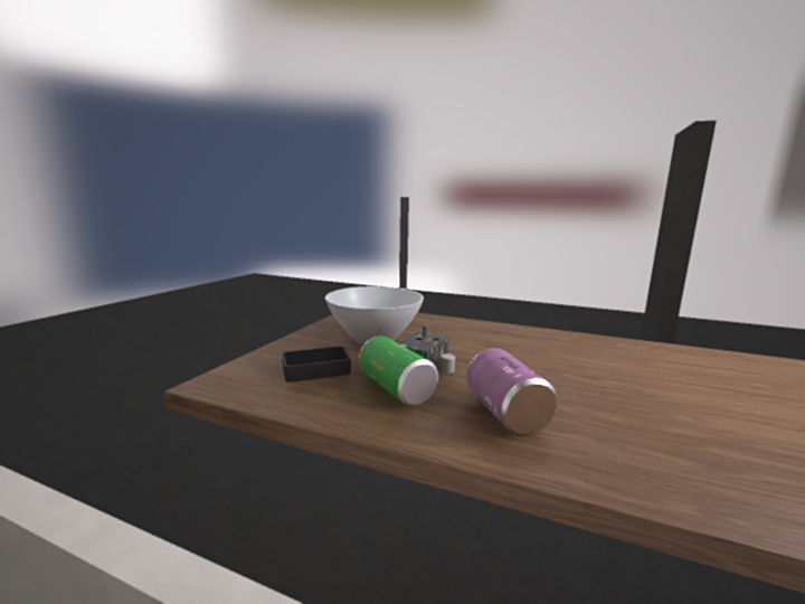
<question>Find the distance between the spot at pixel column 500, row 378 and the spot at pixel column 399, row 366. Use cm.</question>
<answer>13 centimetres</answer>
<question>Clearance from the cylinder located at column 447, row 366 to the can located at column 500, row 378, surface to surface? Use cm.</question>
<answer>8 centimetres</answer>
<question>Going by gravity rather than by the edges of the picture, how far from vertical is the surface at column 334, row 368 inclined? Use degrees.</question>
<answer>0 deg</answer>
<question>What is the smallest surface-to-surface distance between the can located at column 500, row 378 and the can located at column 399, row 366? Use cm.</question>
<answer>4 centimetres</answer>
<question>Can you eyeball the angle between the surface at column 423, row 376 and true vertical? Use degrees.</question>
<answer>0 deg</answer>
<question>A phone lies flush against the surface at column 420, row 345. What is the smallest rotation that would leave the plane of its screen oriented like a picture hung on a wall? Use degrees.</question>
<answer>87 deg</answer>
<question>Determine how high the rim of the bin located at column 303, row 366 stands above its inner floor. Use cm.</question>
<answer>2 centimetres</answer>
